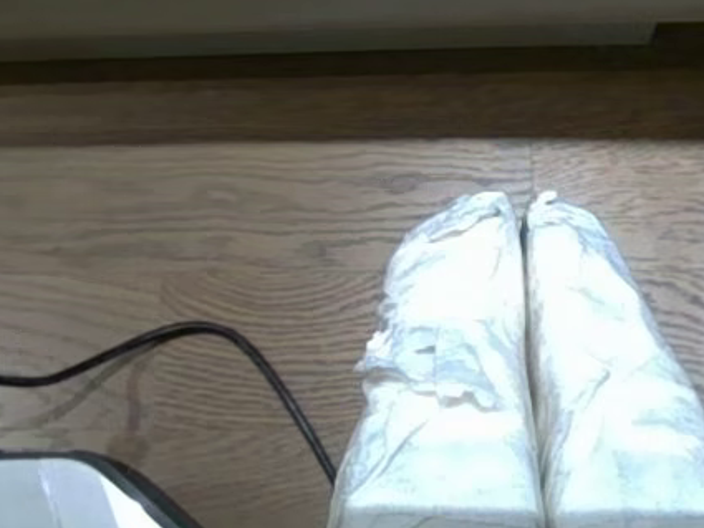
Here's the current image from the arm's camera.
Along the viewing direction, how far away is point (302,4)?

Maybe 78.7 centimetres.

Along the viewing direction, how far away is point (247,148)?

Maybe 90.4 centimetres.

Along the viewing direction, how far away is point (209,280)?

Maybe 87.8 centimetres.

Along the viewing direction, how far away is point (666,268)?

Maybe 82.7 centimetres.

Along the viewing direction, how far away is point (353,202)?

Maybe 87.8 centimetres.

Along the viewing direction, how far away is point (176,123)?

Maybe 91.8 centimetres.

